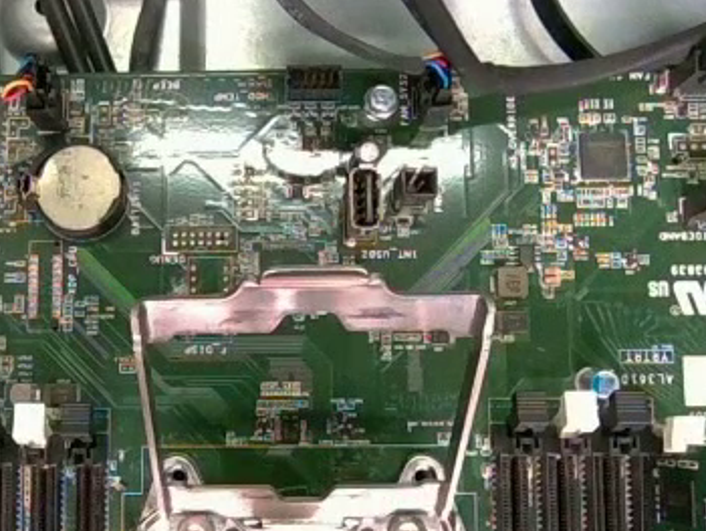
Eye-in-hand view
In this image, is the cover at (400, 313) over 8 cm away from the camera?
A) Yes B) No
A)

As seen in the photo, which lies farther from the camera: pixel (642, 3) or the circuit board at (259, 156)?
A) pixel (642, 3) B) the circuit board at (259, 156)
A)

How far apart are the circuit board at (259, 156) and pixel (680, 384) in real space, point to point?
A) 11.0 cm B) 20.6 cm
A)

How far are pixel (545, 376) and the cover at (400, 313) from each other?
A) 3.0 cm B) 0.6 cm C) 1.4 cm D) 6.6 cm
D)

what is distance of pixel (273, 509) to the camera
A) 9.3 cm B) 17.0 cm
B)

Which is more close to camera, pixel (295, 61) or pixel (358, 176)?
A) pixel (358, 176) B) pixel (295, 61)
A)

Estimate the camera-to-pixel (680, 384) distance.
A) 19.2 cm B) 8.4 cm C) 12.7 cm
A)

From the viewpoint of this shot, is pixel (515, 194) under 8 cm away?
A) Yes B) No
B)

